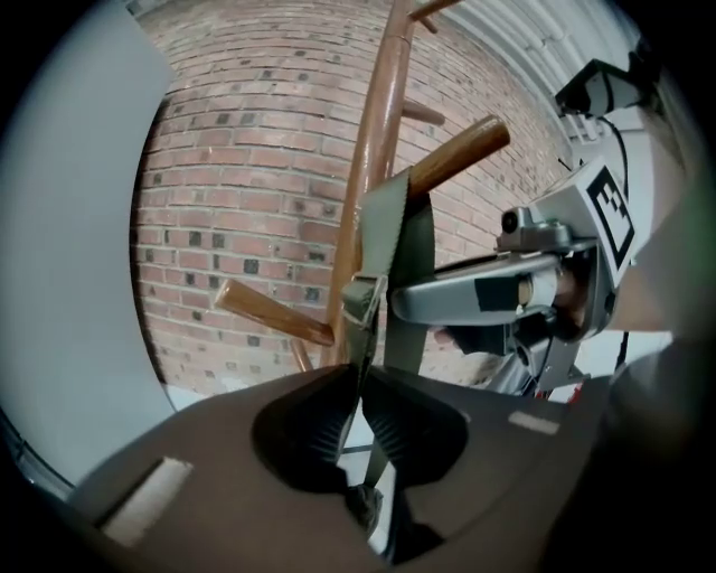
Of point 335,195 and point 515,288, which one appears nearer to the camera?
point 515,288

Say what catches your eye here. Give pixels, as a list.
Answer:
- olive-green bag strap (405, 236)

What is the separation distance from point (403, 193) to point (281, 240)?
1.305 feet

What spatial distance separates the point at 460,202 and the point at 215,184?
2.463ft

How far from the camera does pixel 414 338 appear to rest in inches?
4.48

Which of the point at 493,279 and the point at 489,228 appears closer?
the point at 493,279

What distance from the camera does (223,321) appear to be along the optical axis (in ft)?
1.42

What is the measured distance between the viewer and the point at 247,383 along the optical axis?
51.4 cm

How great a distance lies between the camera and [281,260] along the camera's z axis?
42.9 centimetres

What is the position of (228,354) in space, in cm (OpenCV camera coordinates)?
(-43.5, 23.1, 46.6)

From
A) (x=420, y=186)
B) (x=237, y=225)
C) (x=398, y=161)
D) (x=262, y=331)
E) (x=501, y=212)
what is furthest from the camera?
(x=501, y=212)

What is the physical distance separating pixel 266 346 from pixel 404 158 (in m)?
0.72

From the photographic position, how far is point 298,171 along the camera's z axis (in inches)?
14.67

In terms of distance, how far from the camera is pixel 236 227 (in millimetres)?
376

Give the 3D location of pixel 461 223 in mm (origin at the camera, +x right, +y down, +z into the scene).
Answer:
(365, -221, 519)

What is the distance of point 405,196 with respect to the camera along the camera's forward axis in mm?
95

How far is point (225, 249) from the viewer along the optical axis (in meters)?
0.38

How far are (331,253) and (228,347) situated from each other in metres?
0.46
